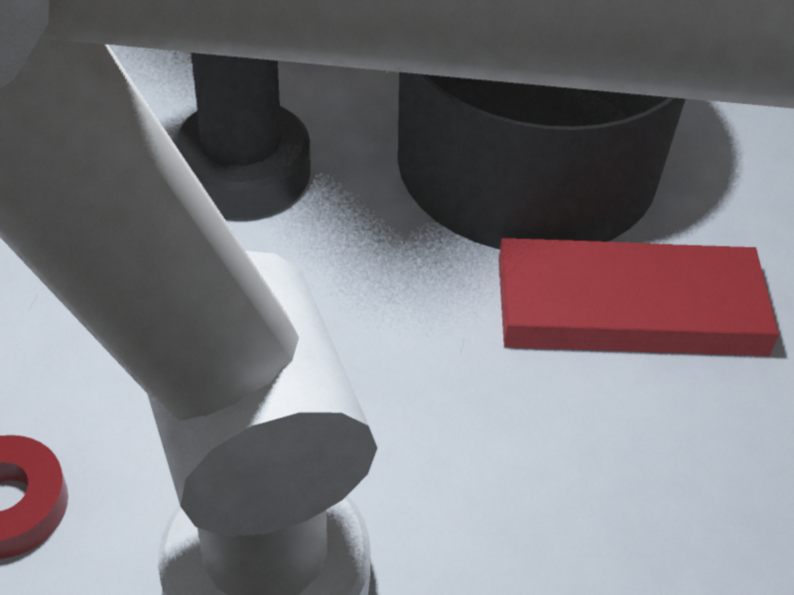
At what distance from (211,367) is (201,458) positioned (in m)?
0.04

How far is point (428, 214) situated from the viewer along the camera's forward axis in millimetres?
839

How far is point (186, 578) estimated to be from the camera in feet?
2.00

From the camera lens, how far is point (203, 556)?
600 millimetres

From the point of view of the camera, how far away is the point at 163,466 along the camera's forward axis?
2.274ft

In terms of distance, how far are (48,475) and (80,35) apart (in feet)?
1.30

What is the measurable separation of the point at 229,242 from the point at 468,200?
0.38m

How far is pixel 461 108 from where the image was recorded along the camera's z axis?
0.74 meters

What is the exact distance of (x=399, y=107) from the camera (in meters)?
0.83

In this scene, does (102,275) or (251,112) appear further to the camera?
(251,112)

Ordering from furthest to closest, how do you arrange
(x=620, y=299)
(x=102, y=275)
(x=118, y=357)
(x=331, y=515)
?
(x=620, y=299)
(x=331, y=515)
(x=118, y=357)
(x=102, y=275)

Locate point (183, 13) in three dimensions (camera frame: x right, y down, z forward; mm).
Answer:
(-57, -76, 318)

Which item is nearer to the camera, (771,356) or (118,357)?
(118,357)

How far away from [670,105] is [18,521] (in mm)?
465

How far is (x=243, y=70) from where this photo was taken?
0.76 meters

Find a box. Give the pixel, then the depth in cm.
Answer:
(634,297), 76.4 cm

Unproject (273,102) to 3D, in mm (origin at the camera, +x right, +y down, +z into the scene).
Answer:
(-83, -130, 792)

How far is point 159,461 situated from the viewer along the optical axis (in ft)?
2.28
